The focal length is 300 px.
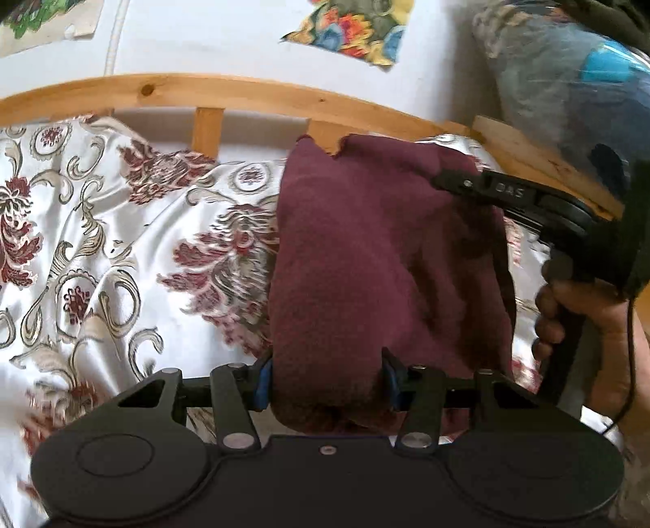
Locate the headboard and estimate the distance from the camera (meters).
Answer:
(203, 89), 0.368 meters

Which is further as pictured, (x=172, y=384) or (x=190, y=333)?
(x=190, y=333)

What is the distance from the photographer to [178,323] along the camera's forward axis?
0.753 feet

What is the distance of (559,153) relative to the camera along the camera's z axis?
382mm

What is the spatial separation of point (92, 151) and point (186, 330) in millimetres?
310

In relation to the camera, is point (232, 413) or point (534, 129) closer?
point (232, 413)

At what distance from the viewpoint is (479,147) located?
45.9cm

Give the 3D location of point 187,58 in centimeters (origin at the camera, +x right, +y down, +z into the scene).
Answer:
(-23.9, -37.6, 37.1)

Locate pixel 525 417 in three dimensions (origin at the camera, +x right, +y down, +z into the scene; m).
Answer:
(0.050, 0.035, 0.060)

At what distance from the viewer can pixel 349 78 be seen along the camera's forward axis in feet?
1.621

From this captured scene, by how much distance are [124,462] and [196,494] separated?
0.061 ft

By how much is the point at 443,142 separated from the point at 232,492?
21.28 inches

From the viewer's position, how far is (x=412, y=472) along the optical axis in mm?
49

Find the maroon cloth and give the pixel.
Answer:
[386,252]

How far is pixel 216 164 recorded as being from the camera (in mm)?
419

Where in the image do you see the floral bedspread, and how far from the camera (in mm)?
(101, 243), 251 mm

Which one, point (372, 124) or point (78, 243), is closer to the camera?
point (78, 243)

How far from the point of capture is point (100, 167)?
11.91 inches

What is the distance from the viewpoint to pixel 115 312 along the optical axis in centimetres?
20.1

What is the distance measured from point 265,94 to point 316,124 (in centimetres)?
10.4
